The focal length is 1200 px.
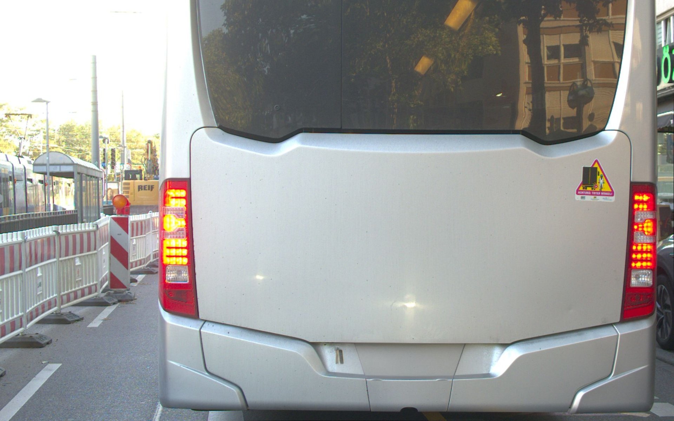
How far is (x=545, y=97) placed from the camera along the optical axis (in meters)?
5.85

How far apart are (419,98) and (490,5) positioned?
56cm

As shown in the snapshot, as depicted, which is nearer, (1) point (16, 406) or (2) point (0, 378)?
(1) point (16, 406)

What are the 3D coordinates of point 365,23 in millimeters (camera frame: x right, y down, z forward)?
(149, -879, 5823)

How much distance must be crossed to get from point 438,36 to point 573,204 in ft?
3.42

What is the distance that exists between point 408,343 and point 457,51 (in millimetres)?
1429

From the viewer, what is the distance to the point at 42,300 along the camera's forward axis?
40.8 ft

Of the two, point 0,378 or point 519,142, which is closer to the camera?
point 519,142

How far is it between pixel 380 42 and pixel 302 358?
5.14 ft

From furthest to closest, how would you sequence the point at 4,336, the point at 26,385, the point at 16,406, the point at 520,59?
the point at 4,336 → the point at 26,385 → the point at 16,406 → the point at 520,59

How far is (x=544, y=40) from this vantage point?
231 inches

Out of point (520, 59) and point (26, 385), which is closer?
point (520, 59)

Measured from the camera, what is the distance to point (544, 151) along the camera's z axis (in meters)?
5.82

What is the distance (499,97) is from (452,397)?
1458 millimetres

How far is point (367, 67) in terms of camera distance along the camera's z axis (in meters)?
5.84

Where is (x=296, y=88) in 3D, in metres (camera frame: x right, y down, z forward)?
(-0.18, -0.56, 5.83)

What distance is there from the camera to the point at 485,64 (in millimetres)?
5834

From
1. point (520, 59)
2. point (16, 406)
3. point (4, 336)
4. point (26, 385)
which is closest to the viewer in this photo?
point (520, 59)

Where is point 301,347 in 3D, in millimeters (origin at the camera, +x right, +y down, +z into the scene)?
(-165, 687, 5886)

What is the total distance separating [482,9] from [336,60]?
758 millimetres

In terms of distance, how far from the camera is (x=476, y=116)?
5.83 metres

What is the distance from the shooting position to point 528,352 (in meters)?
5.87

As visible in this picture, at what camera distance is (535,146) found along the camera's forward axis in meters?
5.87
